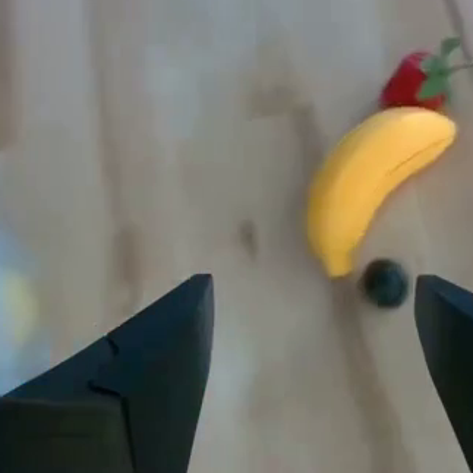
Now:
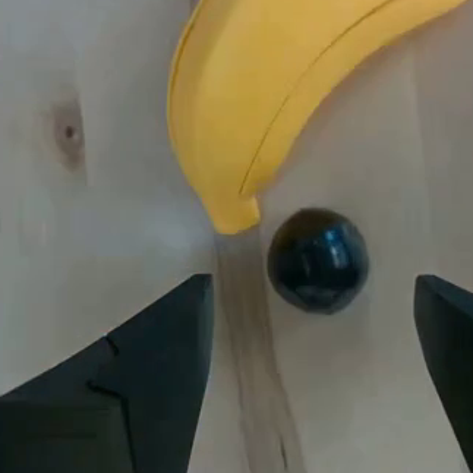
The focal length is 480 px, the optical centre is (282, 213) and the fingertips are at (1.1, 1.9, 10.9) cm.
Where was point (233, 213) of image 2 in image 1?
[342, 264]
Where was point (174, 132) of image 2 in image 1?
[313, 227]
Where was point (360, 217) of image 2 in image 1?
[403, 263]
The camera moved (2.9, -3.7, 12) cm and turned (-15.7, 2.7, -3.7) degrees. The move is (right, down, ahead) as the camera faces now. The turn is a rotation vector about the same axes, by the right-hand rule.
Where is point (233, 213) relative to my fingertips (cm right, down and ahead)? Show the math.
In image 1: (342, 264)
Lens distortion: small
Without the rotation = (342, 264) rotated by (15.7, -2.7, 3.7) degrees = (320, 135)
Shift in x = 320 − 233 = 87 px
Pixels from centre = 320 − 282 = 38 px
Depth = (focal length × move right − pixels from centre × move ahead) ÷ shift = (480 × 2.9 − 38 × 12) ÷ 87 = (1392 − 456) ÷ 87 = 936 ÷ 87 = 10.8 cm
Right of the camera = (x − centre x) × depth ÷ focal length = (233 − 282) × 10.8 ÷ 480 = -1.1 cm
Down from the camera = (y − centre y) × depth ÷ focal length = (213 − 213) × 10.8 ÷ 480 = 0.0 cm
Offset = (right, down, depth) − fingertips = (-1.1, 0.0, 10.8) − (1.1, 1.9, 10.9) = (-2.2, -1.9, -0.1) cm
Is that point where the fingertips would close? no
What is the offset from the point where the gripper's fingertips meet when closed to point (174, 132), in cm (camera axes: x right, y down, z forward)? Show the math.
In image 1: (313, 227)
Lens distortion: small
Without the rotation = (313, 227) rotated by (15.7, -2.7, 3.7) degrees = (294, 95)
Shift in x = 294 − 174 = 120 px
Pixels from centre = 294 − 282 = 12 px
Depth = (focal length × move right − pixels from centre × move ahead) ÷ shift = (480 × 2.9 − 12 × 12) ÷ 120 = (1392 − 144) ÷ 120 = 1248 ÷ 120 = 10.4 cm
Right of the camera = (x − centre x) × depth ÷ focal length = (174 − 282) × 10.4 ÷ 480 = -2.3 cm
Down from the camera = (y − centre y) × depth ÷ focal length = (132 − 213) × 10.4 ÷ 480 = -1.8 cm
Offset = (right, down, depth) − fingertips = (-2.3, -1.8, 10.4) − (1.1, 1.9, 10.9) = (-3.4, -3.7, -0.5) cm
Is that point where the fingertips would close? no
